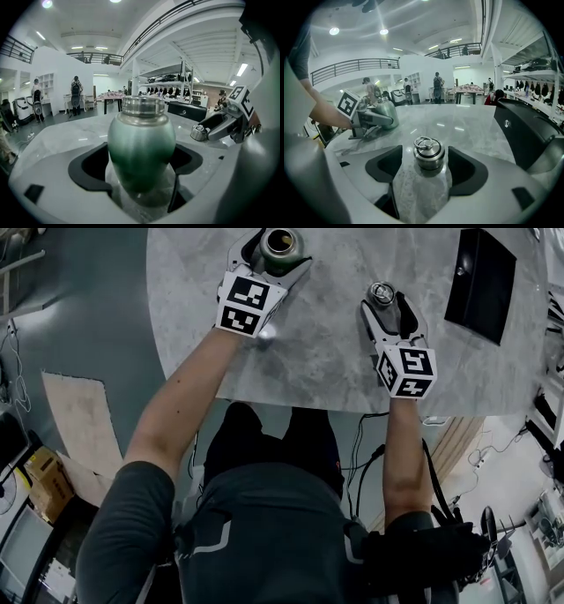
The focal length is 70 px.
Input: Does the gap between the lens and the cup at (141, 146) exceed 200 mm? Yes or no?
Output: no
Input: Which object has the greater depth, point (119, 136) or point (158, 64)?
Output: point (158, 64)
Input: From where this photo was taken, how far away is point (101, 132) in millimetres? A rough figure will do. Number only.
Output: 191
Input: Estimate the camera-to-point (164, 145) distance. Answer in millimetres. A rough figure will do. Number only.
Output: 67
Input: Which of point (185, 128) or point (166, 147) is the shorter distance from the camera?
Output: point (166, 147)
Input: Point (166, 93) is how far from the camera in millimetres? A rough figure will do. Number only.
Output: 2312
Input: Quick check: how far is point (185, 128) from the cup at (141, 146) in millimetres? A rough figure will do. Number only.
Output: 258
